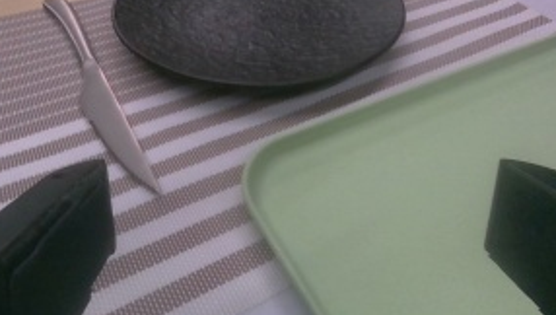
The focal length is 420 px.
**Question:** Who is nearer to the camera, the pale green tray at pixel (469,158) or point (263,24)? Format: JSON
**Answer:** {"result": "pale green tray at pixel (469,158)"}

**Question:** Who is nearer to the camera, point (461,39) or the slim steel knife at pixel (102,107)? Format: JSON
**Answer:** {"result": "slim steel knife at pixel (102,107)"}

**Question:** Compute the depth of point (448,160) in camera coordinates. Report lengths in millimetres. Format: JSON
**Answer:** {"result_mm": 232}

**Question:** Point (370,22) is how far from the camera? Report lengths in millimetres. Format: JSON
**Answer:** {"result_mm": 297}

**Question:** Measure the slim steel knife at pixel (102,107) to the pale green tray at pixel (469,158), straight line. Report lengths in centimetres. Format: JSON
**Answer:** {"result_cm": 21.3}

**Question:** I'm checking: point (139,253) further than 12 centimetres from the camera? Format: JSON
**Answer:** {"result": true}

